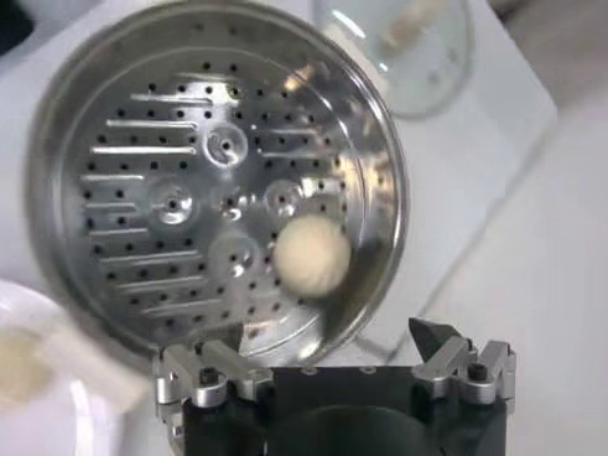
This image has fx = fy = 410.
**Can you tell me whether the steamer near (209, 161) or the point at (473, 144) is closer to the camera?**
The steamer near (209, 161) is nearer.

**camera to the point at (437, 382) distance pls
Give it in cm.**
The depth is 14.7 cm.

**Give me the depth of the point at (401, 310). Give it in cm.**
The depth is 60.7 cm.

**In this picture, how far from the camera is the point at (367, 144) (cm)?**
Looks like 39.7 cm.

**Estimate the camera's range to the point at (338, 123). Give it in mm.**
Estimated at 423 mm.

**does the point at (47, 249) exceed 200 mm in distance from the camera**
Yes

